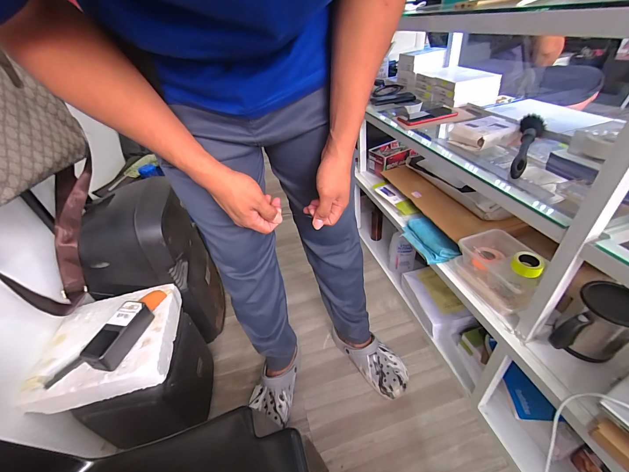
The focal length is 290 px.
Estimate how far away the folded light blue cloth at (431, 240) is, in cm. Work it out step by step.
Edge pixels: (408, 219), (449, 260)
True size across the view ~ 15.9 cm
Size in pixels = sqrt((449 - 408)**2 + (260 - 219)**2) = 58 px
Depth = focal length * true size / size in pixels = 290 * 15.9 / 58 = 79.5 cm
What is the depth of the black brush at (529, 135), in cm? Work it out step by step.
Edge pixels: (532, 114), (519, 178)
True size across the view ~ 13.7 cm
Size in pixels = sqrt((532 - 519)**2 + (178 - 114)**2) = 65 px
Depth = focal length * true size / size in pixels = 290 * 13.7 / 65 = 61.1 cm
